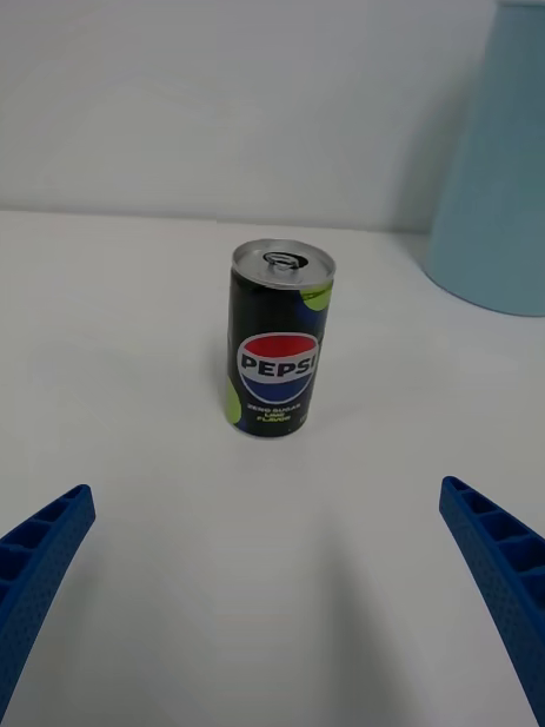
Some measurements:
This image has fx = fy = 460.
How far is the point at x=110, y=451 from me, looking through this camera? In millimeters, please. 254
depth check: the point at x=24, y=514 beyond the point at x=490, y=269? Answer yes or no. No
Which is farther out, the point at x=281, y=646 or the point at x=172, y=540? point at x=172, y=540
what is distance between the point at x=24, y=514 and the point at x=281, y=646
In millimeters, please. 134
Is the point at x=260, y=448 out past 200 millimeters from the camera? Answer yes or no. Yes
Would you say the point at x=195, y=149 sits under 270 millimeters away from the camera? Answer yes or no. No
